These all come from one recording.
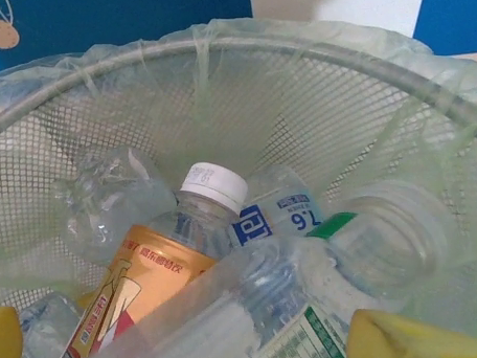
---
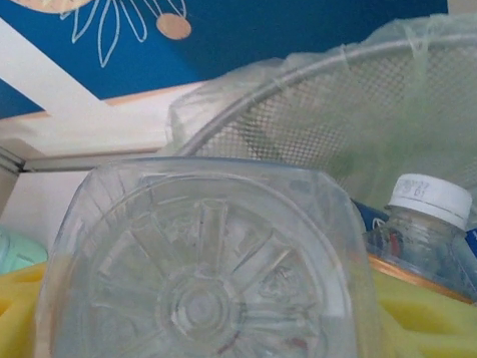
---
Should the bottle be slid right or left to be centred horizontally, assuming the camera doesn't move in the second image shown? left
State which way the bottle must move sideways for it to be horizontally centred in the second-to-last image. right
